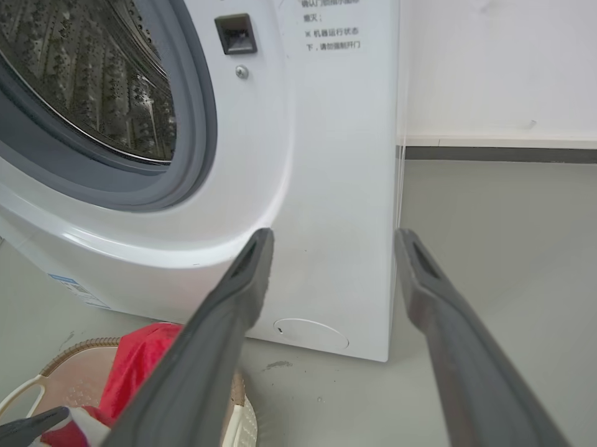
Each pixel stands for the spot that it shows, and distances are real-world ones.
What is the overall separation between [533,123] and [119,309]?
3.326ft

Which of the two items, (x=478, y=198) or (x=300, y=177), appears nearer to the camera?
(x=300, y=177)

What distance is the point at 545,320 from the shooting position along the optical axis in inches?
18.70

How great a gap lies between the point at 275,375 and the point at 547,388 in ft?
1.38

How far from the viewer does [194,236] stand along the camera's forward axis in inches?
14.93

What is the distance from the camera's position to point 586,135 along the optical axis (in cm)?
65.2

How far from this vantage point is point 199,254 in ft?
1.28

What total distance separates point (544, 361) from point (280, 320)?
1.364 feet

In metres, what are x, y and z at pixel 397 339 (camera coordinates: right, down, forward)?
(0.169, 0.199, 0.510)

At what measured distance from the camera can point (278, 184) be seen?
0.26m

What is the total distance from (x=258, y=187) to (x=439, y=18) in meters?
0.62

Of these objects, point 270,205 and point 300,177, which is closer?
point 300,177

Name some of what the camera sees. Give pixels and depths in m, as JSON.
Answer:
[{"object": "dark baseboard", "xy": [554, 155], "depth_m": 0.707}]

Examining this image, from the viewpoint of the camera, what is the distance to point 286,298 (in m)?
0.39

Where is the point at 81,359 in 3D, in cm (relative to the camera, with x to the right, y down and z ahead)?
(-30.9, 19.4, 45.5)

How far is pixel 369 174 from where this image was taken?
0.706 feet

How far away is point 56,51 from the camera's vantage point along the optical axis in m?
0.53

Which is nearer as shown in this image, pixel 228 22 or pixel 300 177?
pixel 228 22
